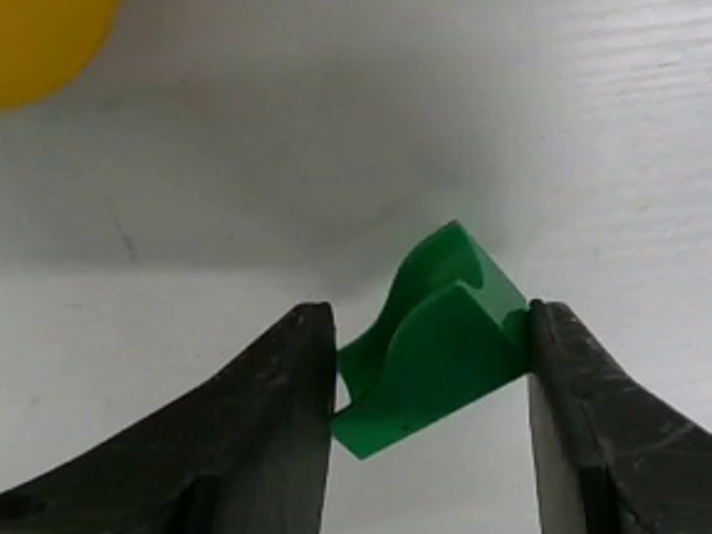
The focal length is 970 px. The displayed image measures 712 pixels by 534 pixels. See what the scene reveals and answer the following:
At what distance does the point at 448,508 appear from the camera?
200 mm

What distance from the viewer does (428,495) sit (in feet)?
0.650

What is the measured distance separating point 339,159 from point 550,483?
2.45 inches

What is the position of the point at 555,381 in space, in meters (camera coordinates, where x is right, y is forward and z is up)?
(0.023, 0.108, -0.013)

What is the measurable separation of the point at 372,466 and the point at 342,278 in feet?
0.152

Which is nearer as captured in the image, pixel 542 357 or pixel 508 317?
pixel 542 357

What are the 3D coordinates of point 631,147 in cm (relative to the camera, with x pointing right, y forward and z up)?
(4.4, 14.9, 1.9)

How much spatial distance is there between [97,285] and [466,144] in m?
0.067

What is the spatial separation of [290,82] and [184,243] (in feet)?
0.114

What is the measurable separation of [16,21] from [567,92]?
0.255 feet

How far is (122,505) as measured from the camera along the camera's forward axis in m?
0.077

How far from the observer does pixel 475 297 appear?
13.7 centimetres

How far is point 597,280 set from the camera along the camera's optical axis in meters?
0.165

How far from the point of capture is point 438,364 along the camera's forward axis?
0.142 meters

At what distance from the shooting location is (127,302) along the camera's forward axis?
0.170m

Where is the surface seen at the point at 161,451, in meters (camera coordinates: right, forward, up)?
(-0.018, 0.092, -0.017)

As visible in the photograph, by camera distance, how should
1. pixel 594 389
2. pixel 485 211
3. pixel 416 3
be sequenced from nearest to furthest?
pixel 594 389 → pixel 416 3 → pixel 485 211

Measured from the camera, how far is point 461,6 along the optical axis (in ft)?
0.447

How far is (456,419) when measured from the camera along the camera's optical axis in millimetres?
185

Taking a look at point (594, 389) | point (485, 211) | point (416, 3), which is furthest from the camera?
point (485, 211)

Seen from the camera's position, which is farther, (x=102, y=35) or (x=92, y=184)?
(x=92, y=184)

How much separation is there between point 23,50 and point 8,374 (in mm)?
87
